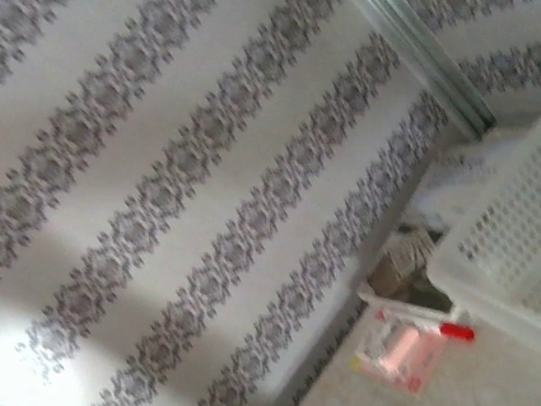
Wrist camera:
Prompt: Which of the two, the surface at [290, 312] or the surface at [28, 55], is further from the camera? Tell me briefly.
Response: The surface at [290, 312], it's more distant.

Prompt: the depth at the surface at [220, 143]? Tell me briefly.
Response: The depth is 70.4 cm.

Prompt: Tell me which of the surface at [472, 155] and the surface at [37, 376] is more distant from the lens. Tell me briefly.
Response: That's the surface at [472, 155].

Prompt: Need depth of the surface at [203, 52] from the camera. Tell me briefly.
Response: Its depth is about 68.2 cm.

